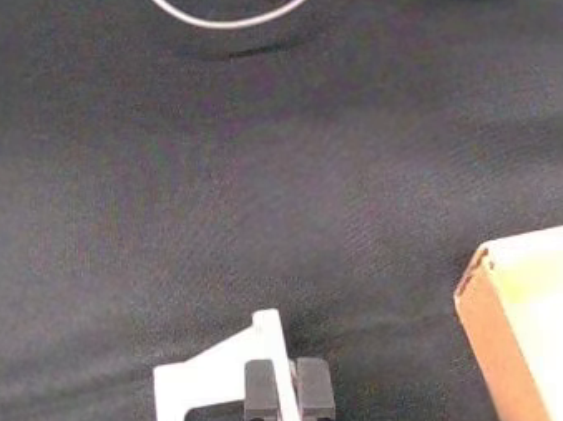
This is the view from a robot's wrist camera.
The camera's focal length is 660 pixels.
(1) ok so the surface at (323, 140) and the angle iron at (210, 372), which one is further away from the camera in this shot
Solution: the surface at (323, 140)
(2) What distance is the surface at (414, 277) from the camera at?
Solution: 23.6 cm
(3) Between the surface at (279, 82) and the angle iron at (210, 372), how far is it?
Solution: 13.2 cm
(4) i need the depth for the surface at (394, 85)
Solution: 27.7 cm
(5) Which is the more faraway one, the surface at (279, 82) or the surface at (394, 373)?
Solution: the surface at (279, 82)
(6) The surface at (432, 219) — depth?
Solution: 24.8 cm
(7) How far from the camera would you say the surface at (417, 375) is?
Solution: 22.0 cm
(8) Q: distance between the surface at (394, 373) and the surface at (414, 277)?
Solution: 3.5 cm
